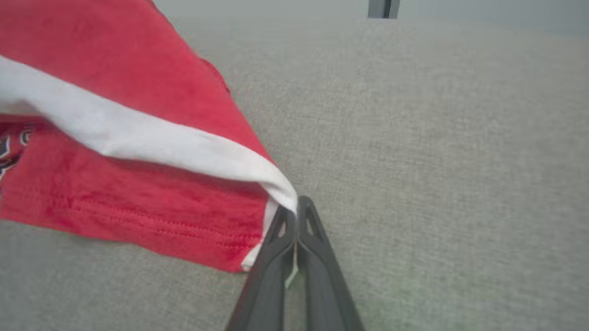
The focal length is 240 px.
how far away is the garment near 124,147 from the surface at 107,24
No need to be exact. That's roughly 65mm.
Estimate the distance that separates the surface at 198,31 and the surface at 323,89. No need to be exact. Close to 216mm.
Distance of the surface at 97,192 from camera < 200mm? Yes
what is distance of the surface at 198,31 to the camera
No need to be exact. The camera is 308mm from the surface at 198,31.
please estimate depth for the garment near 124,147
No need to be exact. I'd say 114mm.
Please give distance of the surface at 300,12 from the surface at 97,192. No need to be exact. roughly 659mm
